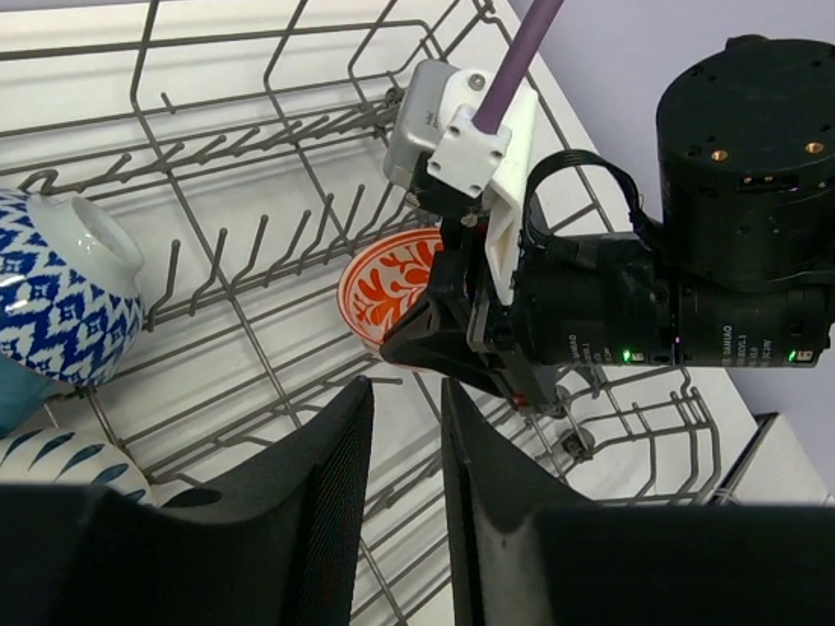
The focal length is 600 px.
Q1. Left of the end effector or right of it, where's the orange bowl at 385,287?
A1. left

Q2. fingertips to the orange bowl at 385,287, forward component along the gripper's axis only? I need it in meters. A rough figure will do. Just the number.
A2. 0.18

